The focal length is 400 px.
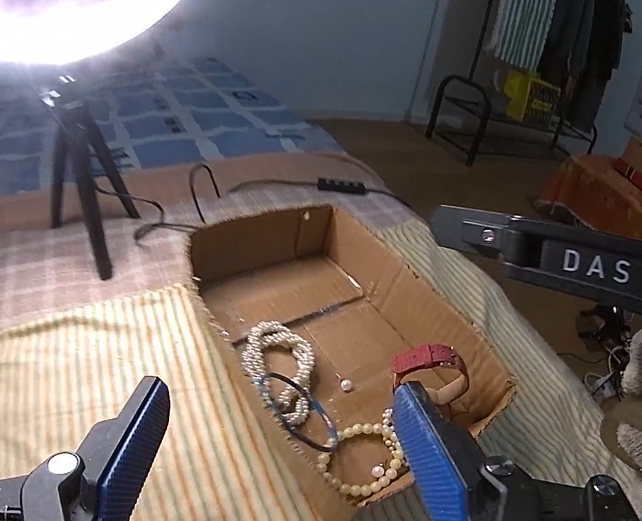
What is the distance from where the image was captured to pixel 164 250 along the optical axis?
0.402 meters

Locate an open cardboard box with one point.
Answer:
(441,307)

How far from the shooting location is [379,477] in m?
0.245

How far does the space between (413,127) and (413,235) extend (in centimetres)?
178.4

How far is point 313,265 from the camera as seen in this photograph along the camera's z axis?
413mm

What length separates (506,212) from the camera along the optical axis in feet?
4.867

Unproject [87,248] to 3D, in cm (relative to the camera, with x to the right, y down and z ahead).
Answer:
(-25.5, -1.6, 38.3)

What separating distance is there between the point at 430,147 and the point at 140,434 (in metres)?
1.974

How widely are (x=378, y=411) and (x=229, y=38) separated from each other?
161.5cm

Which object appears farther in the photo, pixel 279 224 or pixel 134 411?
pixel 279 224

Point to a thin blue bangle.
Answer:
(299, 411)

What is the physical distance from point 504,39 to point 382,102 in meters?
0.755

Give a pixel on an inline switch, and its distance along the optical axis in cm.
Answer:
(341, 187), 56.9 cm

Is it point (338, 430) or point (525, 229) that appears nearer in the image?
point (525, 229)

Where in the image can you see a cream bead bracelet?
(357, 463)

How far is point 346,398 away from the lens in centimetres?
29.3

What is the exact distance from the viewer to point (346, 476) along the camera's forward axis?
242 millimetres

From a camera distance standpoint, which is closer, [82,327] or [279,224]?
[82,327]

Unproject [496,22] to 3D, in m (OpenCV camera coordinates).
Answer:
(0.855, -1.122, 1.499)

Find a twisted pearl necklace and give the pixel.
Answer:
[277,353]

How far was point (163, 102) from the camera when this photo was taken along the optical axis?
0.843 metres

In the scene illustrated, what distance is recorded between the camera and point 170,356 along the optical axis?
0.298m

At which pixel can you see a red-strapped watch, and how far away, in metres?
(431, 363), 0.262 metres
